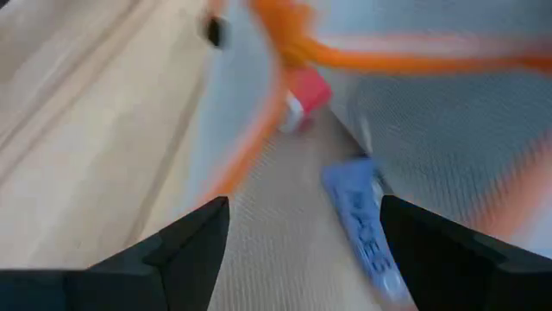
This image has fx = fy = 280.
is the blue packet @ (362,225) more right than the gripper fingers
Yes or no? Answer: Yes
Along the approach axis only, how far from the fingertips to the blue packet @ (362,225)? No need to be exact. Spell it out. Answer: Seven centimetres
